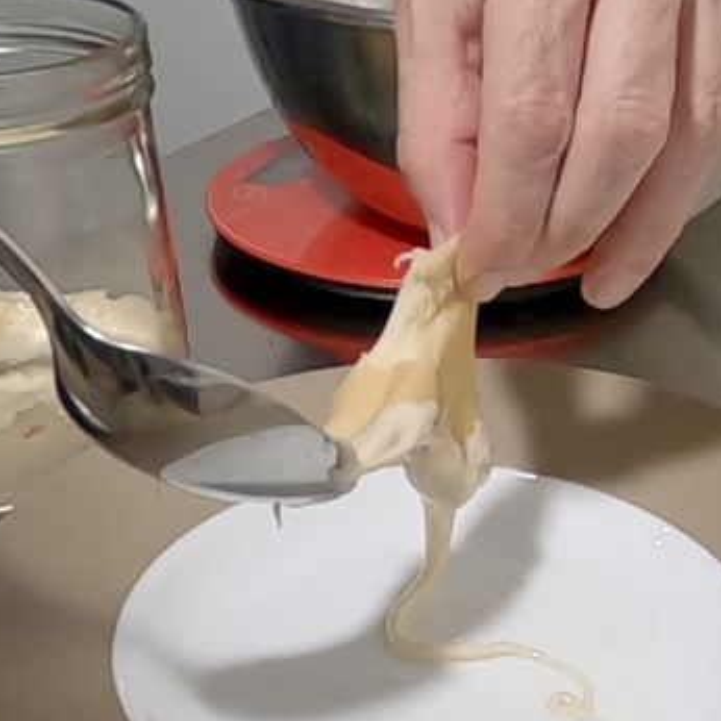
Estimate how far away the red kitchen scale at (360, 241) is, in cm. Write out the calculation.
Endpoints: (222, 166), (541, 296)
Real span ≈ 17.0 cm
Apparent span = √((541 − 222)² + (296 − 166)²) = 344 px
Focal length ≈ 1570 px
Distance from the camera = focal length × real span / apparent span = 1570 × 17.0 / 344 = 77.6 cm
